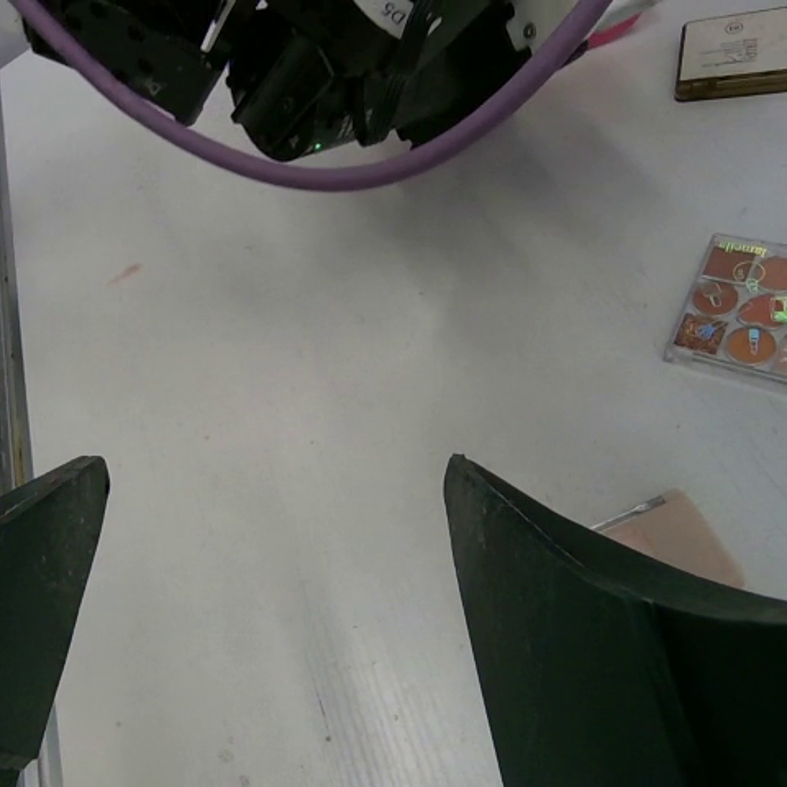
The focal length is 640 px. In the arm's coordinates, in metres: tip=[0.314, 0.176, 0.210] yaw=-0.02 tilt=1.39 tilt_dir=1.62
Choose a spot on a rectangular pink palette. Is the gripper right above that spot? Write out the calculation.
Rectangular pink palette: at (676, 533)
Spot straight below the gripper: (433, 614)
Error right in the image: about 0.110 m
Error up in the image: about 0.024 m
Image right, in the arm's axes = (cos(yaw), sin(yaw)) = (cos(-0.02), sin(-0.02)) = (1.000, -0.020)
Image up, in the arm's axes = (-sin(yaw), cos(yaw)) = (0.020, 1.000)
Move = error right * image right + error up * image up = 0.110 * (1.000, -0.020) + 0.024 * (0.020, 1.000) = (0.110, 0.022) m
Target = tip + move = (0.314, 0.176) + (0.110, 0.022) = (0.424, 0.198) m
Distance to move = sqrt(0.110^2 + 0.022^2) = 0.112 m
Lined up (within 0.02 m)? 0.112 >= 0.02, so no
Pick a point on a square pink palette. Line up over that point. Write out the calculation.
Square pink palette: at (758, 312)
Spot straight below the gripper: (433, 614)
Error right in the image: about 0.170 m
Error up in the image: about 0.126 m
Image right, in the arm's axes = (cos(yaw), sin(yaw)) = (cos(-0.02), sin(-0.02)) = (1.000, -0.020)
Image up, in the arm's axes = (-sin(yaw), cos(yaw)) = (0.020, 1.000)
Move = error right * image right + error up * image up = 0.170 * (1.000, -0.020) + 0.126 * (0.020, 1.000) = (0.173, 0.123) m
Target = tip + move = (0.314, 0.176) + (0.173, 0.123) = (0.487, 0.299) m
Distance to move = sqrt(0.173^2 + 0.123^2) = 0.212 m
Already lined up (within 0.02 m)? 0.212 >= 0.02, so no
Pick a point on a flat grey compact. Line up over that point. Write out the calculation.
Flat grey compact: at (753, 58)
Spot straight below the gripper: (433, 614)
Error right in the image: about 0.206 m
Error up in the image: about 0.278 m
Image right, in the arm's axes = (cos(yaw), sin(yaw)) = (cos(-0.02), sin(-0.02)) = (1.000, -0.020)
Image up, in the arm's axes = (-sin(yaw), cos(yaw)) = (0.020, 1.000)
Move = error right * image right + error up * image up = 0.206 * (1.000, -0.020) + 0.278 * (0.020, 1.000) = (0.212, 0.274) m
Target = tip + move = (0.314, 0.176) + (0.212, 0.274) = (0.526, 0.450) m
Distance to move = sqrt(0.212^2 + 0.274^2) = 0.346 m
Already lined up (within 0.02 m)? 0.346 >= 0.02, so no
